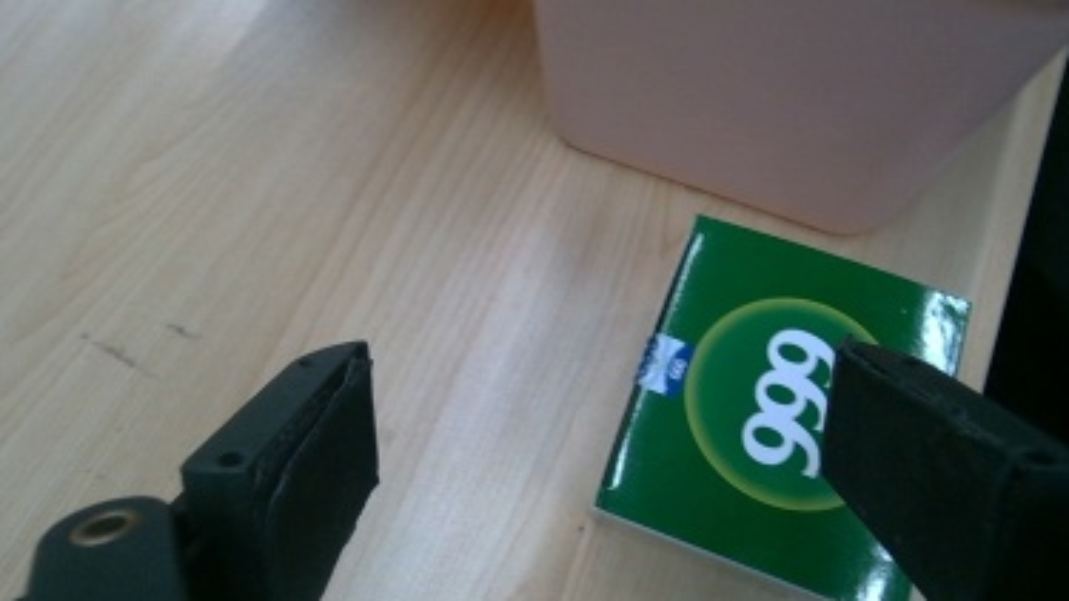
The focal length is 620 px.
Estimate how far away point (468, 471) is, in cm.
23.3
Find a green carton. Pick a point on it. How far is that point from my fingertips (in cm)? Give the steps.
Where the fingertips would meet: pixel (588, 383), depth ≈ 11.4 cm
Green carton: pixel (714, 479), depth ≈ 15.1 cm
Forward = object depth − fingertip depth = 15.1 − 11.4 = 3.7 cm
Right of the fingertips ≈ 3.4 cm
Down from the fingertips ≈ 2.6 cm
Total distance = √(forward² + right² + down²) = √(3.7² + 3.4² + 2.6²) = 5.7 cm
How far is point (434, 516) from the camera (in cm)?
22.9
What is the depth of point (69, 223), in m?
0.280
